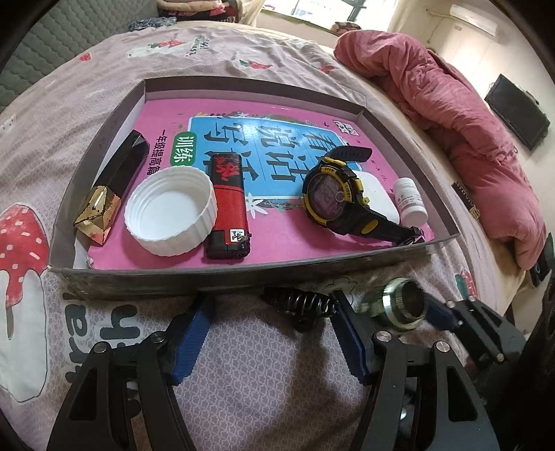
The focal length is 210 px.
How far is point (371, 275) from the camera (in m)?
0.14
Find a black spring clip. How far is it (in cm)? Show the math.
Location: (298, 305)
Opposite edges: (267, 304), (331, 316)
Span in pixels = √((331 − 267)² + (316 − 304)²) = 65 px
Physical span ≈ 3.5 cm
Depth = focal length × physical span / span in pixels = 210 × 3.5 / 65 = 11.3 cm
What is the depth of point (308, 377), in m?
0.10
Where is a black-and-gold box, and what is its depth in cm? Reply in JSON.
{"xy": [110, 187], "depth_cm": 9.3}
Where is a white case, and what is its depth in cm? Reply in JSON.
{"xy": [376, 194], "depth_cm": 15.1}
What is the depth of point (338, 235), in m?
0.15
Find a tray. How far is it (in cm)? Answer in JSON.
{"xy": [207, 278], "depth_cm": 8.4}
